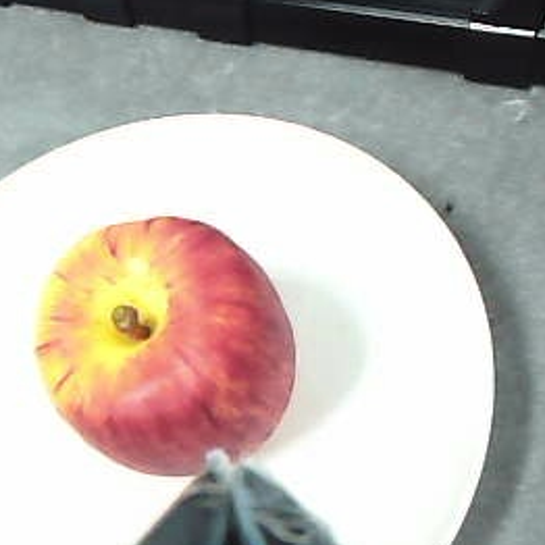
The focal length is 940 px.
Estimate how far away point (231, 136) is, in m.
0.319
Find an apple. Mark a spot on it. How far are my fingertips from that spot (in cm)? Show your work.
Where the fingertips would meet: at (232, 486), depth ≈ 13.4 cm
Apple: at (163, 327), depth ≈ 23.7 cm
Forward = object depth − fingertip depth = 23.7 − 13.4 = 10.3 cm
Right of the fingertips ≈ -1.8 cm
Down from the fingertips ≈ -2.0 cm
Total distance = √(forward² + right² + down²) = √(10.3² + (-1.8)² + (-2.0)²) = 10.6 cm
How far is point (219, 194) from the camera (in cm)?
32.3
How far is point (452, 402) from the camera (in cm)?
26.1
